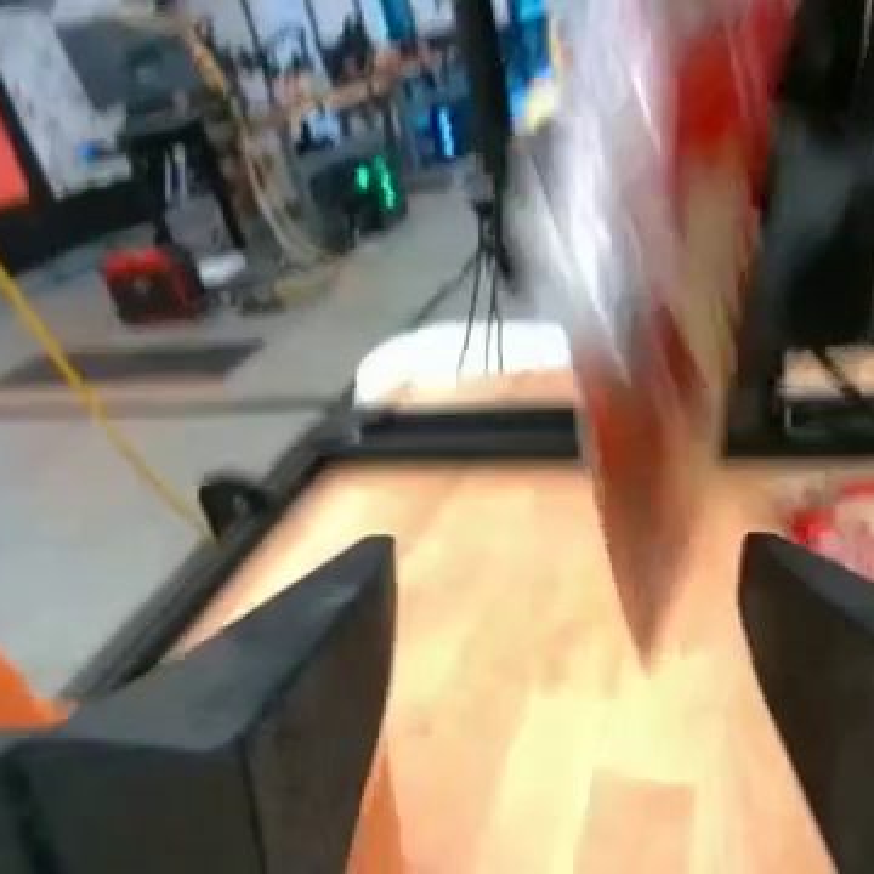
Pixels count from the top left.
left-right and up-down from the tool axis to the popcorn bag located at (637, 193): right by 0.9cm, up by 5.1cm
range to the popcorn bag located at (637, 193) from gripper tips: 5.6cm
